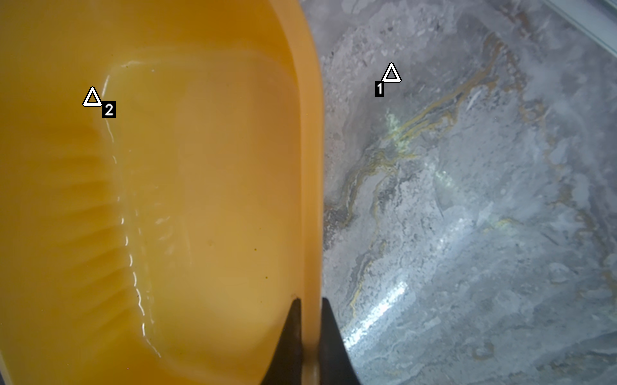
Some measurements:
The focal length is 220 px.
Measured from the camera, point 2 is 118 millimetres away.
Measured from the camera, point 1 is 115 millimetres away.
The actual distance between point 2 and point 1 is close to 162 millimetres.
